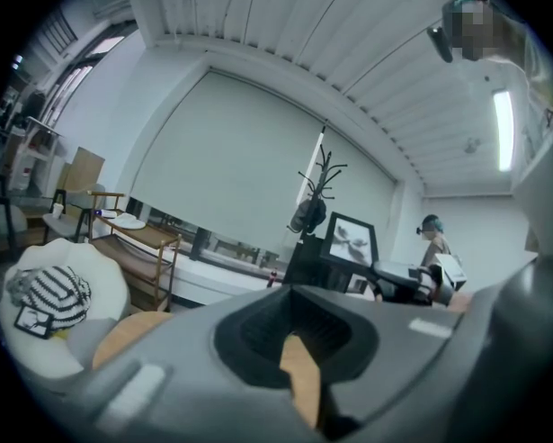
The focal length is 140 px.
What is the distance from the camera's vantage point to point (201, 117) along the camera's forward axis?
1.208 metres

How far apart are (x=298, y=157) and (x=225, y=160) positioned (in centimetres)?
85.0

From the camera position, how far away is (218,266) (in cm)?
144.9

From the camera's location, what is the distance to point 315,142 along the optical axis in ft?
5.213

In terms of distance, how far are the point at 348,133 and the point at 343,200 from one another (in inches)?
42.33

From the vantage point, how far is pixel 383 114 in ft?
4.202

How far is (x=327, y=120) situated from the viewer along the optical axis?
158.4cm

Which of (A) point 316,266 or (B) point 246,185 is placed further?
(B) point 246,185

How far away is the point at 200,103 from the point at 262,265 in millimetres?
2117

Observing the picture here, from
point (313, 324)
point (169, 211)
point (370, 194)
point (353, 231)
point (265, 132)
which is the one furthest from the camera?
point (370, 194)

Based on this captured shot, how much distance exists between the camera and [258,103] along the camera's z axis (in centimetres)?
136.2

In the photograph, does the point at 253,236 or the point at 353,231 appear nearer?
the point at 353,231

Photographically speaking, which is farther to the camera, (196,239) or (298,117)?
(298,117)

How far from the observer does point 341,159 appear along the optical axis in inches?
67.07

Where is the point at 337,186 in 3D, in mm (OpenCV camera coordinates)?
(835, -475, 1702)

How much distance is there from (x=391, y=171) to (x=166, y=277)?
11.900 ft

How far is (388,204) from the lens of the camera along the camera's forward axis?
205.0 cm

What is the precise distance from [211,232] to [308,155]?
1.483 m

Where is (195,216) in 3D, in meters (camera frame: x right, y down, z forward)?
(-0.824, -0.045, 1.277)

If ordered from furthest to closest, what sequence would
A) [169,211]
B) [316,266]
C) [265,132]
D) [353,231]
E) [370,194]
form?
[370,194]
[265,132]
[169,211]
[316,266]
[353,231]

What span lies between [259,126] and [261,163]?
0.475m

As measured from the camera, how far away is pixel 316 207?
39.78 inches

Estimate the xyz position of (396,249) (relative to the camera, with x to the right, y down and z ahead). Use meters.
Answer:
(2.158, 0.540, 1.888)
